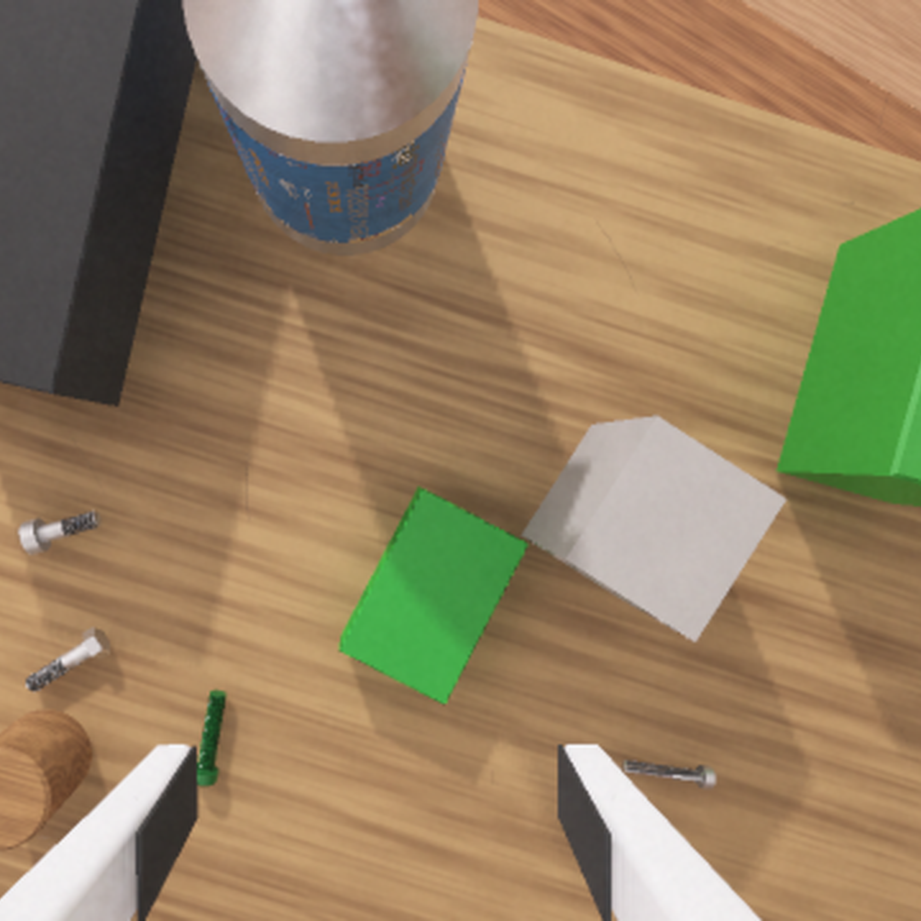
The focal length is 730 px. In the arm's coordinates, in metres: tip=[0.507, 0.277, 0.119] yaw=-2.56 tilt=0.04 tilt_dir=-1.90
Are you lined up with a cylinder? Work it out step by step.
Cylinder: pixel (19, 779)
Where the gripper would land: (374, 668)
Error right in the picture ≈ -0.106 m
Error up in the picture ≈ -0.027 m
Picture right, in the arm's axes = (cos(yaw), sin(yaw)) = (cos(-2.56), sin(-2.56)) = (-0.836, -0.549)
Picture up, in the arm's axes = (-sin(yaw), cos(yaw)) = (0.549, -0.836)
Move = error right · picture right + error up · picture up = -0.106 · (-0.836, -0.549) + (-0.027) · (0.549, -0.836) = (0.074, 0.081) m
Goal = tip + move = (0.507, 0.277) + (0.074, 0.081) = (0.581, 0.358) m
Length of the move = √(0.074² + 0.081²) = 0.110 m
Lined up (within 0.02 m)? 0.110 ≥ 0.02, so no
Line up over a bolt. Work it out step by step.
Bolt: pixel (211, 740)
Where the gripper would land: (374, 668)
Error right in the picture ≈ -0.055 m
Error up in the picture ≈ -0.027 m
Picture right, in the arm's axes = (cos(yaw), sin(yaw)) = (cos(-2.56), sin(-2.56)) = (-0.836, -0.549)
Picture up, in the arm's axes = (-sin(yaw), cos(yaw)) = (0.549, -0.836)
Move = error right · picture right + error up · picture up = -0.055 · (-0.836, -0.549) + (-0.027) · (0.549, -0.836) = (0.031, 0.053) m
Goal = tip + move = (0.507, 0.277) + (0.031, 0.053) = (0.538, 0.330) m
Length of the move = √(0.031² + 0.053²) = 0.061 m
Lined up already (within 0.02 m)? 0.061 ≥ 0.02, so no
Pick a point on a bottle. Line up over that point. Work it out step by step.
Bottle: pixel (336, 108)
Where the gripper would land: (374, 668)
Error right in the picture ≈ -0.008 m
Error up in the picture ≈ 0.141 m
Picture right, in the arm's axes = (cos(yaw), sin(yaw)) = (cos(-2.56), sin(-2.56)) = (-0.836, -0.549)
Picture up, in the arm's axes = (-sin(yaw), cos(yaw)) = (0.549, -0.836)
Move = error right · picture right + error up · picture up = -0.008 · (-0.836, -0.549) + 0.141 · (0.549, -0.836) = (0.084, -0.113) m
Goal = tip + move = (0.507, 0.277) + (0.084, -0.113) = (0.591, 0.164) m
Length of the move = √(0.084² + (-0.113)²) = 0.141 m
Lined up already (within 0.02 m)? 0.141 ≥ 0.02, so no
